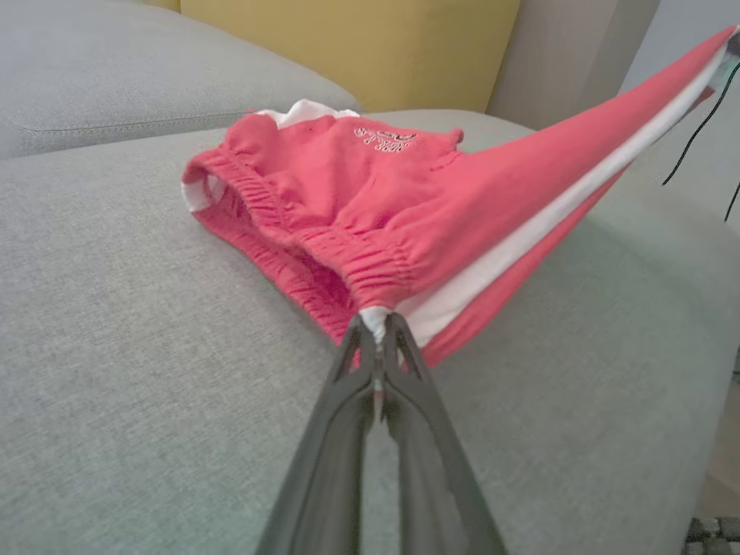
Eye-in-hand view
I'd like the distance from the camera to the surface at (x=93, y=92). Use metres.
0.486 m

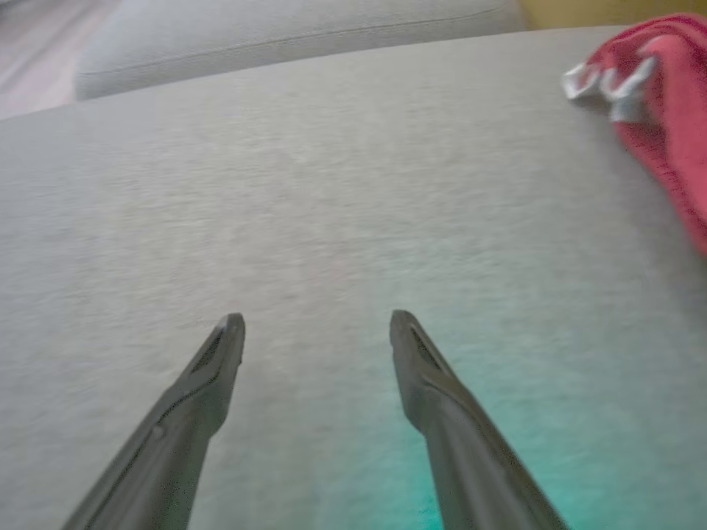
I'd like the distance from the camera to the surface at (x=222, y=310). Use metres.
0.119 m

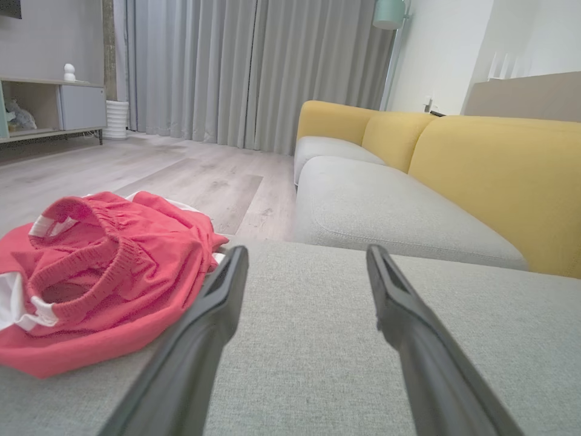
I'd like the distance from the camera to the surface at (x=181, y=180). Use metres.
2.043 m

